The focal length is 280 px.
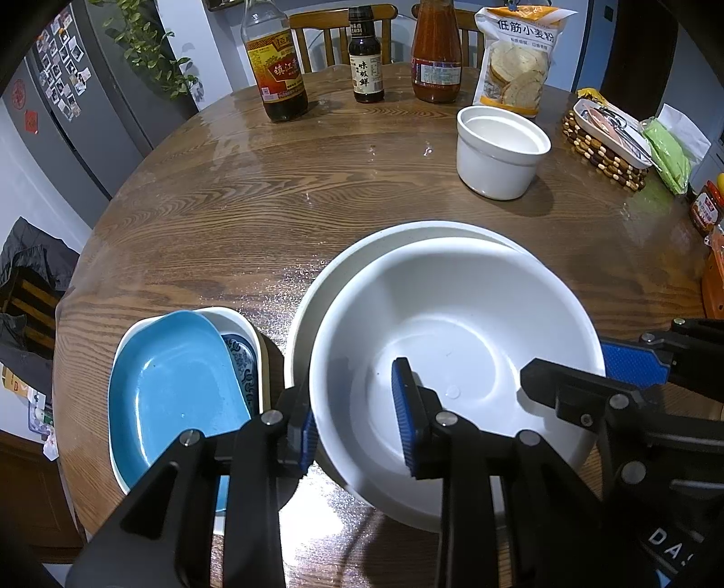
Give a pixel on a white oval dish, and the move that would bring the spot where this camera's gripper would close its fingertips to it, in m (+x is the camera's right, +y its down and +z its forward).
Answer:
(235, 325), offset (-0.081, -0.016, 0.032)

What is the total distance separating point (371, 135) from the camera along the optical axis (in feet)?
0.919

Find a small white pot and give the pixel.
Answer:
(500,154)

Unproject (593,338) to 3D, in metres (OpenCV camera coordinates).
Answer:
(0.095, 0.018, 0.085)

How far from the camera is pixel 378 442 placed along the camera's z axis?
10.6 centimetres

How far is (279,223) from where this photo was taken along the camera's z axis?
0.226m

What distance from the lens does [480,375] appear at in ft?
0.405

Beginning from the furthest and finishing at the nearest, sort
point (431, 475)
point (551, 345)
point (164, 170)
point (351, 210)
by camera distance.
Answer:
point (164, 170)
point (351, 210)
point (551, 345)
point (431, 475)

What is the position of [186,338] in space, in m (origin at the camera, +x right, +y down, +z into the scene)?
(-0.122, 0.029, 0.161)

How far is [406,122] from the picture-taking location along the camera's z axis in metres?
0.291

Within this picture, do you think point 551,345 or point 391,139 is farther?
point 391,139

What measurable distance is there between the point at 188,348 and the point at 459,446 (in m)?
0.178

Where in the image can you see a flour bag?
(516, 59)

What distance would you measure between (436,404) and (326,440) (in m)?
0.038

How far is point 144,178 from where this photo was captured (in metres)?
0.325

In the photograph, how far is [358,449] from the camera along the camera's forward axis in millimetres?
93

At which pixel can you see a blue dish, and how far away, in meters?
[172,384], 0.155 meters

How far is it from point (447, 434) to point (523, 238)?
0.189 meters

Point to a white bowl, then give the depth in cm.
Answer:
[452,343], 13.0 cm

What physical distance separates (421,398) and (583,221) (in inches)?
9.91

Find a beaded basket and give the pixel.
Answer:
(609, 160)

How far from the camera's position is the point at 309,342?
0.121 metres

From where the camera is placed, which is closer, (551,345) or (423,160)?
(551,345)
